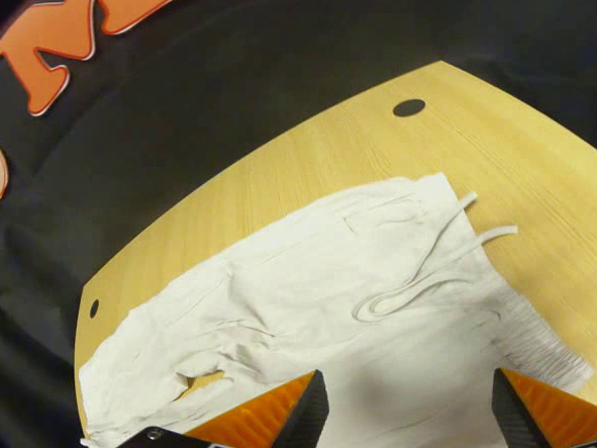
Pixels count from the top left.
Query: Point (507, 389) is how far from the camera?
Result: 9.4 centimeters
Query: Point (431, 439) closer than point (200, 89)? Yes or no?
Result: yes
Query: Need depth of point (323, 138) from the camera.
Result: 52.2 centimeters
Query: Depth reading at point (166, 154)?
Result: 55.1 centimeters
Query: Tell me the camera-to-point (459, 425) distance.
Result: 16.7 centimeters
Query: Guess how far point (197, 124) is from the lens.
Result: 52.1 centimeters
